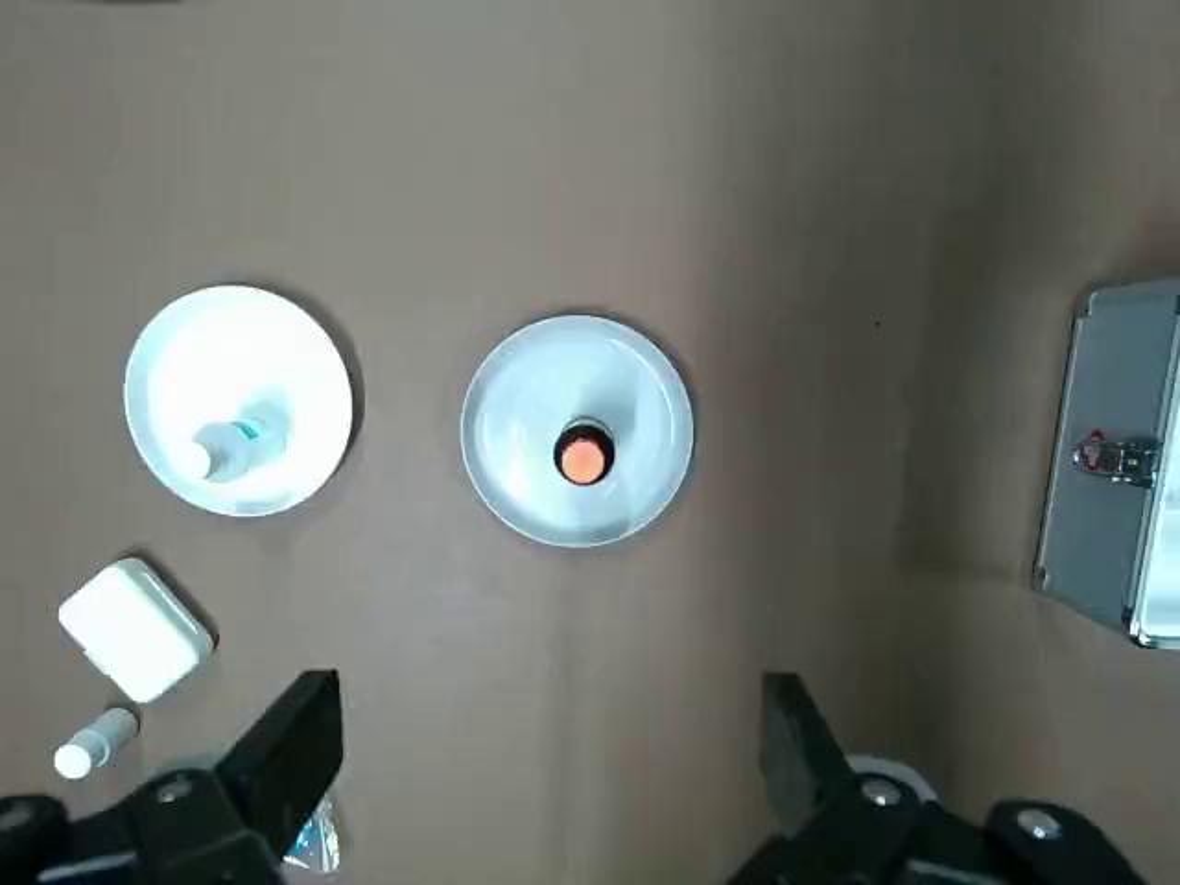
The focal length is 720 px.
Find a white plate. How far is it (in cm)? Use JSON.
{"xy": [563, 369], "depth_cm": 57.4}
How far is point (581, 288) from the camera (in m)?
0.57
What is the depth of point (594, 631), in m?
0.61
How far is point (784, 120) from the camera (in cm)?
55.2
